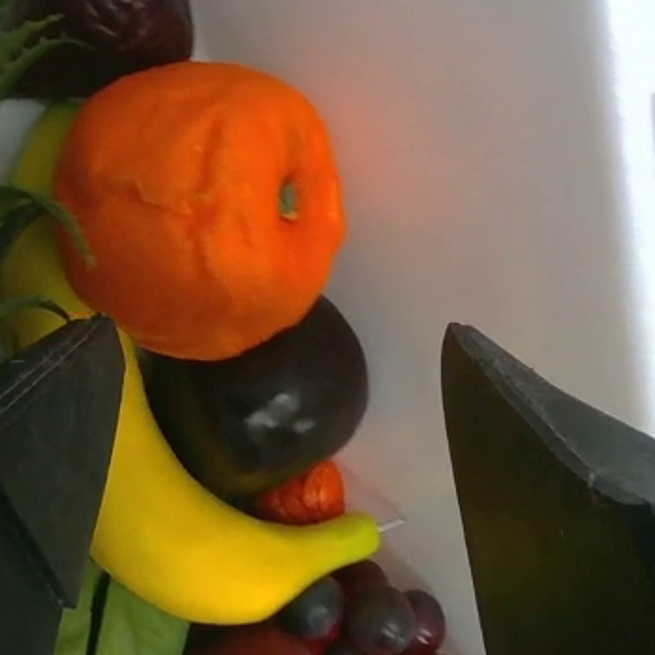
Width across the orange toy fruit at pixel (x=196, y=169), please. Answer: Roughly 6.1 cm.
